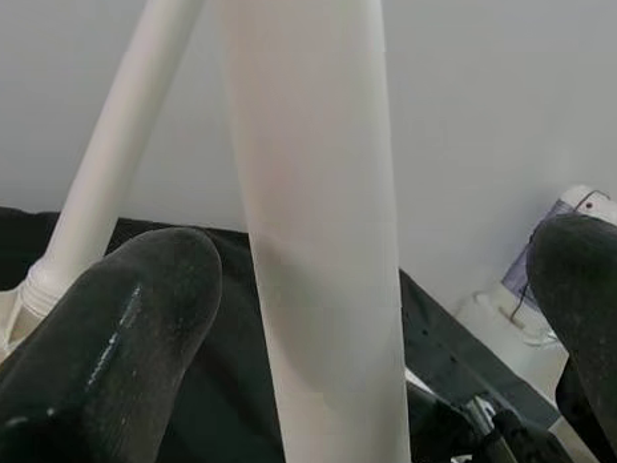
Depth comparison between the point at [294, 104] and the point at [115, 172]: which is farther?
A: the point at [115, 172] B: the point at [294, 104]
A
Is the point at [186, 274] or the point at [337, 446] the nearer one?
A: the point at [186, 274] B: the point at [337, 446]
A
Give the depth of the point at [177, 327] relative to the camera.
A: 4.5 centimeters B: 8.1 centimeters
B
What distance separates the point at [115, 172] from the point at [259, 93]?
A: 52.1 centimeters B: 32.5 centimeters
B
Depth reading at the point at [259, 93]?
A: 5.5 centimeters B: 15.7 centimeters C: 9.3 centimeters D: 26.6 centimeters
C
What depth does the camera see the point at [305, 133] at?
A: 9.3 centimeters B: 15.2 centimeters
A
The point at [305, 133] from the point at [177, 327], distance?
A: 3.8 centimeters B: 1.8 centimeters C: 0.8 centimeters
A
